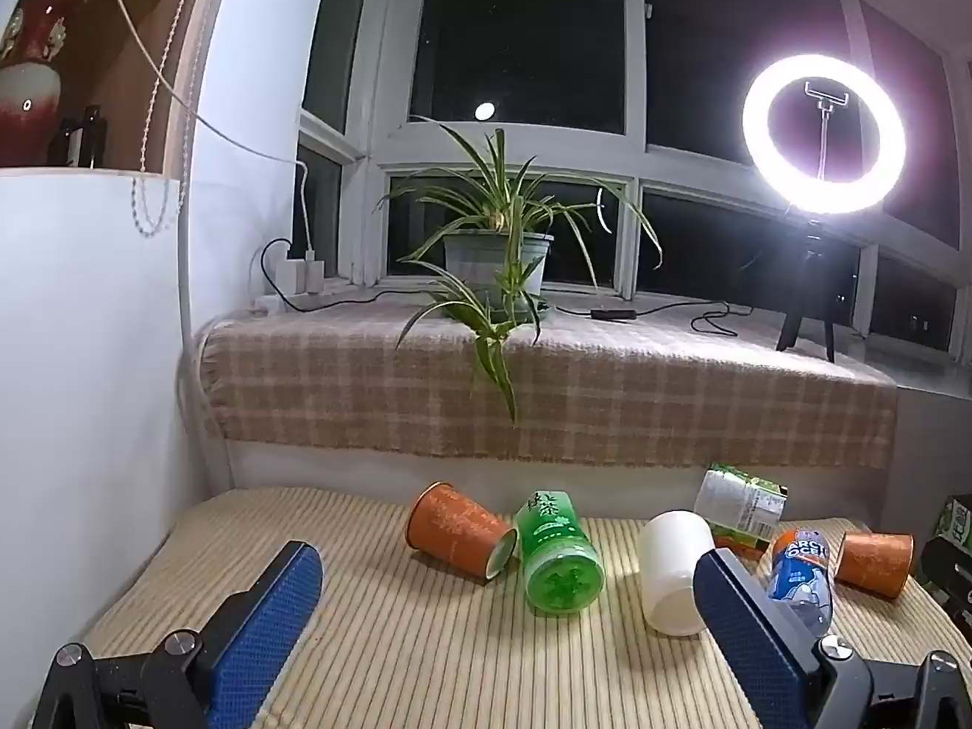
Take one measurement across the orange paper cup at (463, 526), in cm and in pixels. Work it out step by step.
Physical span: about 5.8 cm
Endpoints: (447, 561), (475, 503)
Apparent span = sqrt((475 - 447)^2 + (561 - 503)^2) = 64 px
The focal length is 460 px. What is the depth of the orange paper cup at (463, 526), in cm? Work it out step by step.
Distance = focal length * physical span / apparent span = 460 * 5.8 / 64 = 41.7 cm
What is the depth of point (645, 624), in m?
0.347
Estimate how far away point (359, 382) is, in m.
0.470
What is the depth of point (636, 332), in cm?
55.9
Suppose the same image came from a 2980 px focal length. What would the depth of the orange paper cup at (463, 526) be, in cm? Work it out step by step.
Distance = focal length * physical span / apparent span = 2980 * 5.8 / 64 = 270.1 cm
